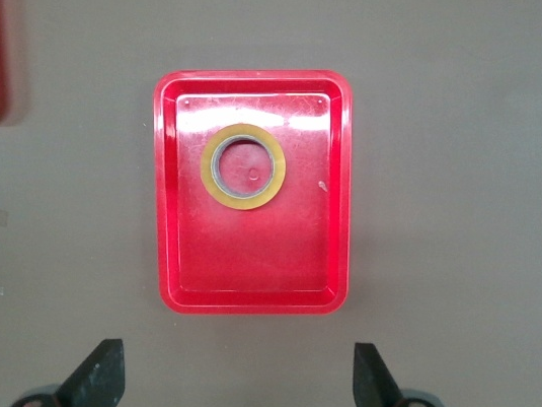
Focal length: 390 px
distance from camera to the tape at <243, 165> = 55.9 centimeters
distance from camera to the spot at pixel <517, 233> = 57.0 centimeters
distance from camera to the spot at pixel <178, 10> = 54.1 centimeters
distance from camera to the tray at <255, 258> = 57.1 centimeters
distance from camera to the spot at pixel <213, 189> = 51.5 centimeters
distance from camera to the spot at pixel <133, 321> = 58.3 centimeters
